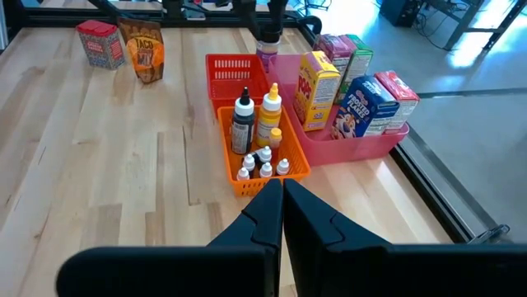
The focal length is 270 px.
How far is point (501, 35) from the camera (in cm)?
306.4
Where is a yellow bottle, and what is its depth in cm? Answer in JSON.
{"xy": [269, 115], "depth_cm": 40.5}
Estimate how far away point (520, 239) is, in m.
1.386
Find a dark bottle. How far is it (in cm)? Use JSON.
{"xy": [243, 124], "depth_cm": 39.9}
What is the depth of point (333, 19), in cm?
308.5
